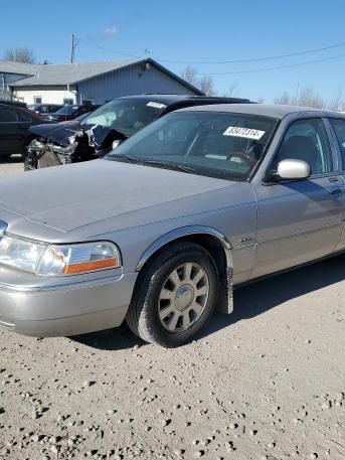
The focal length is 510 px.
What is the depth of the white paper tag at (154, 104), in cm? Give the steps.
Opposite edges: (147, 103), (165, 107)
Actual span ≈ 31.1 cm
Apparent span = √((165 − 147)² + (107 − 103)²) = 18 px
Distance = focal length × actual span / apparent span = 510 × 31.1 / 18 = 881.2 cm
